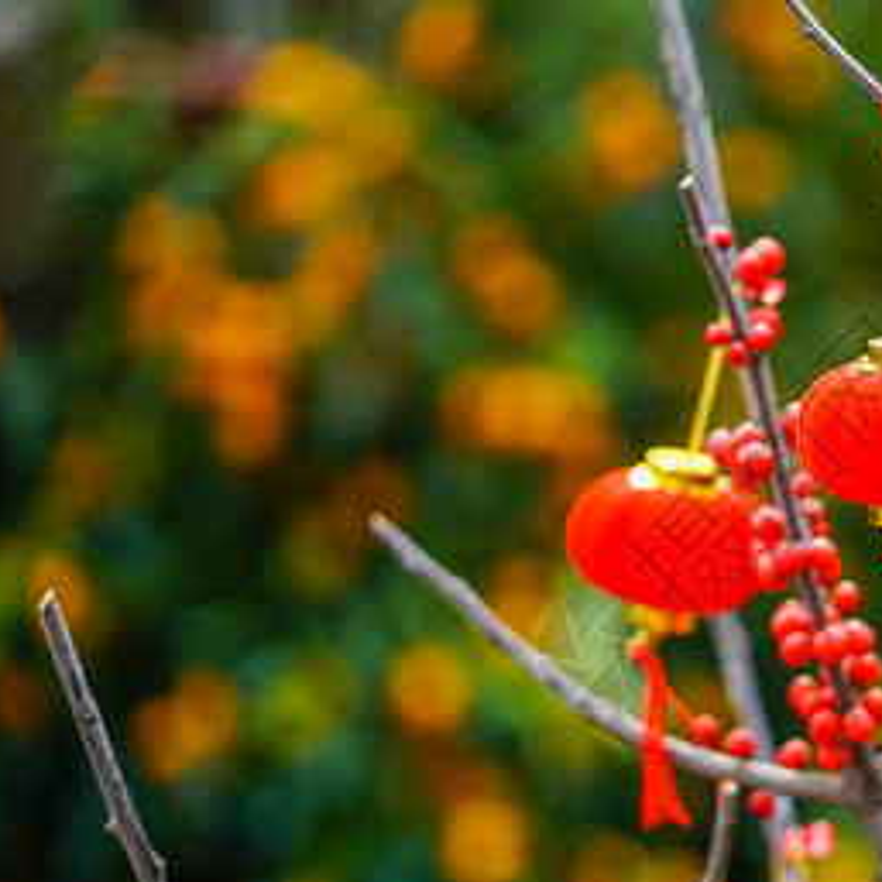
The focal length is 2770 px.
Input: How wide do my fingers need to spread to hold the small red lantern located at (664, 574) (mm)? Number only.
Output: 41
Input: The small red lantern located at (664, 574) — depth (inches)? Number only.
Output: 25.9
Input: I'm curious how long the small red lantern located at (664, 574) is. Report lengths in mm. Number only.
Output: 90
